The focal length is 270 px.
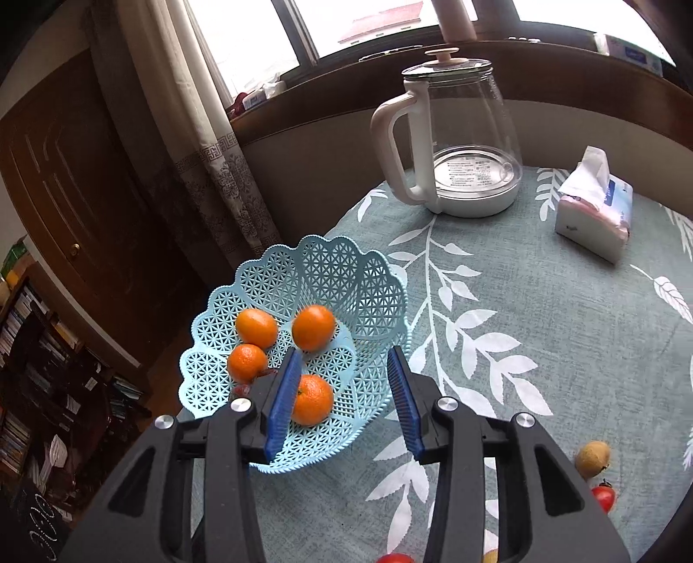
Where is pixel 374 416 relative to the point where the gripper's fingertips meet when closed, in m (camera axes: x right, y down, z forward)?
(0.015, 0.036, 0.007)

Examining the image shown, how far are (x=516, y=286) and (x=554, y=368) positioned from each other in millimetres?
87

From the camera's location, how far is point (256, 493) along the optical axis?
0.530ft

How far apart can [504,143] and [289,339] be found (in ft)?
1.08

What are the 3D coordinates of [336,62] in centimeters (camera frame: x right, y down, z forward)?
(-2.3, -60.8, 53.4)

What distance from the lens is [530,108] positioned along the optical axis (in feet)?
0.99

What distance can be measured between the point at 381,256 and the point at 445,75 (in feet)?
0.68

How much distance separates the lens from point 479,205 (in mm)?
282

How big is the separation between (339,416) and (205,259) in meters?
1.41

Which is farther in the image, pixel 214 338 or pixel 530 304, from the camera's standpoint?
pixel 214 338

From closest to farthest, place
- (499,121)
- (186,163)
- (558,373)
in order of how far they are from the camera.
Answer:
(558,373) → (499,121) → (186,163)

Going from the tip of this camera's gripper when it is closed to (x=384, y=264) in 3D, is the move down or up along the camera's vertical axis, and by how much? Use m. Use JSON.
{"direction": "up", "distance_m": 0.053}

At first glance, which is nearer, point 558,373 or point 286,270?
point 558,373

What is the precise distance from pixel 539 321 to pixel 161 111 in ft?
3.83

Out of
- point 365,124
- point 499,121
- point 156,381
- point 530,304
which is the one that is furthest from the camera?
point 156,381

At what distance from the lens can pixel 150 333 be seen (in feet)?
4.70

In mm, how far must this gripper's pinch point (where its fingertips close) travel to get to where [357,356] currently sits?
100

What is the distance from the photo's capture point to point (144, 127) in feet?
2.66

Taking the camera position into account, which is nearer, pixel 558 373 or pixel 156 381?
pixel 558 373

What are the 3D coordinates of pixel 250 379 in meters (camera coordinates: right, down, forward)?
(-0.085, 0.084, 0.218)

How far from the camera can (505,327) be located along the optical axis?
0.19 m

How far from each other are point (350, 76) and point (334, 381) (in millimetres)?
587

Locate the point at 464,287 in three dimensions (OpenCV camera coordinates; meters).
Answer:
(0.113, 0.001, 0.235)

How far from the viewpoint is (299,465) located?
0.13 m

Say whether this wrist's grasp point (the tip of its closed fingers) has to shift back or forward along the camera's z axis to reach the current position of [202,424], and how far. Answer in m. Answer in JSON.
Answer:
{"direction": "back", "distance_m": 0.058}

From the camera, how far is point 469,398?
170 millimetres

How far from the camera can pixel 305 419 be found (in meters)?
0.18
